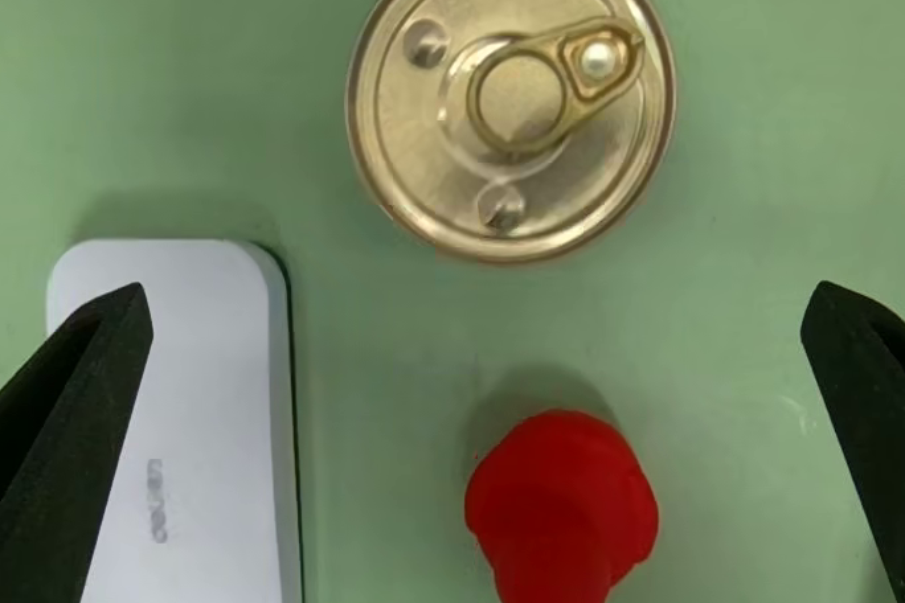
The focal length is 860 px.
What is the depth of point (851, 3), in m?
0.186
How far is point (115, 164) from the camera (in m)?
0.233
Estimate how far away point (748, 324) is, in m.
0.206
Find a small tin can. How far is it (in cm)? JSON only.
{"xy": [514, 62], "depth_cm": 17.2}
